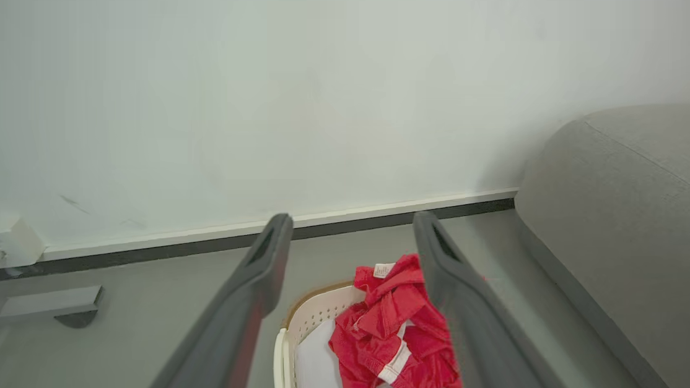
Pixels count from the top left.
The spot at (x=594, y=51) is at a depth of 59 cm.
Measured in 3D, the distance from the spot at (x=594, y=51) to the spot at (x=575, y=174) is 29 cm.
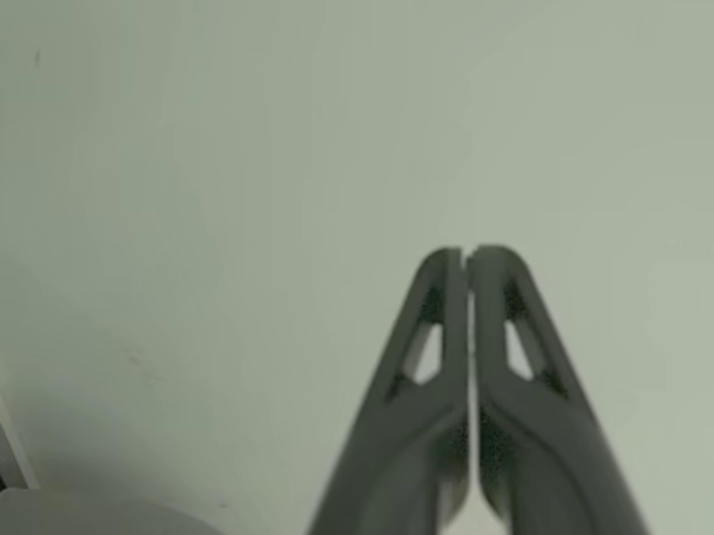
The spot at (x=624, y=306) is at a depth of 67 cm.
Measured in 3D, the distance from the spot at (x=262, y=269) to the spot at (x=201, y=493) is 29 cm.
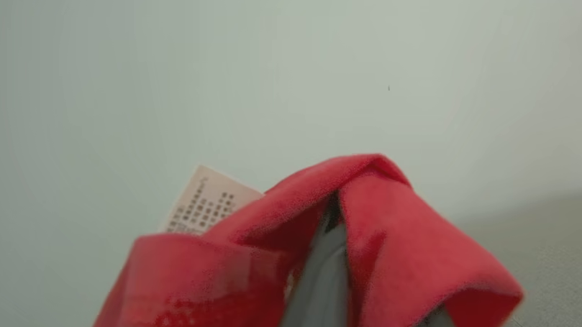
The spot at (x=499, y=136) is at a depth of 77 cm.
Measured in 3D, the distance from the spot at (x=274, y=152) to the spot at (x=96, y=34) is 28 cm.
